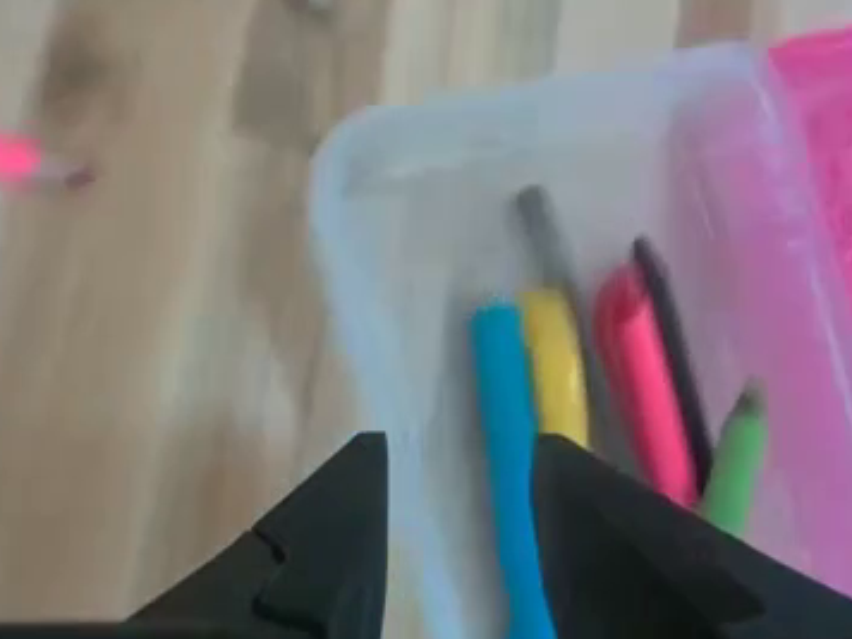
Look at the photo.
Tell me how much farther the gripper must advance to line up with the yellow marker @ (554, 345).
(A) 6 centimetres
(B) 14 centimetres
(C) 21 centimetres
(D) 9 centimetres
D
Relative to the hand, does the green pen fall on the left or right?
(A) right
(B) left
A
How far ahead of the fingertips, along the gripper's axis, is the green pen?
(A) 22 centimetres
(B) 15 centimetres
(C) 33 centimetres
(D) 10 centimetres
D
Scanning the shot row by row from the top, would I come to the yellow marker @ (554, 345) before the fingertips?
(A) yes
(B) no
A
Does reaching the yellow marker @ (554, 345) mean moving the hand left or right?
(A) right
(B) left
A
